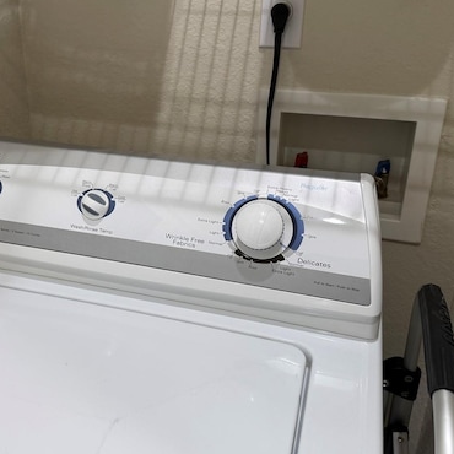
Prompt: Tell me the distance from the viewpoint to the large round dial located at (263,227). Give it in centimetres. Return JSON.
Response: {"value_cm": 96.0}

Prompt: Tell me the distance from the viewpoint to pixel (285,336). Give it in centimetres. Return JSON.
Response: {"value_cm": 96.3}

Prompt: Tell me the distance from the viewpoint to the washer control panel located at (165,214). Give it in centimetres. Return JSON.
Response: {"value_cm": 102.4}

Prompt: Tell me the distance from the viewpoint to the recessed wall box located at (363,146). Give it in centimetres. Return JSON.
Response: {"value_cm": 125.2}

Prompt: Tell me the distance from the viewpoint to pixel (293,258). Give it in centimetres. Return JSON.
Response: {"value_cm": 98.0}

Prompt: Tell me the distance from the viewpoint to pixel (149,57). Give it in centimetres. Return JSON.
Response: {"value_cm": 127.3}

